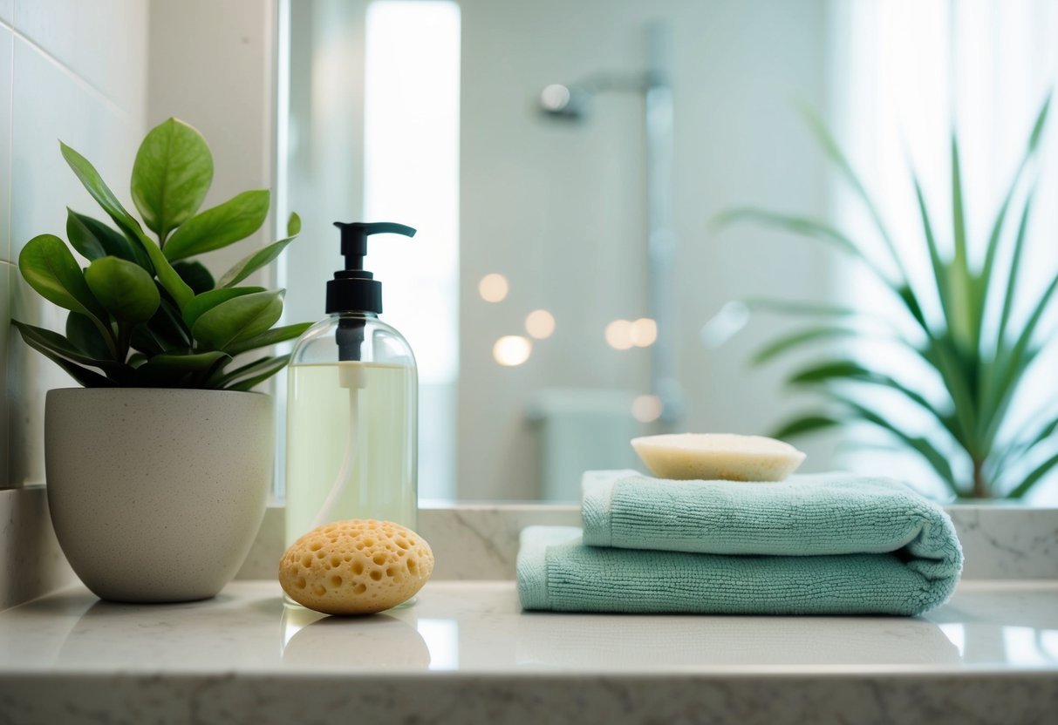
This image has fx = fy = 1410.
Edge to edge, how wide is the potted plant located at (157, 376)? Round it.
Answer:
13 cm.
What is the real-world size of the stacked towel located at (743, 547) at its longest? Round it.
Answer:
22 cm.
Longest side of the round yellow sponge located at (356, 566) — how long? Round it.
Answer:
8 cm.
Looking at the picture, what's the actual width of the gray ceramic planter pot? Round it.
Answer:
11 cm.
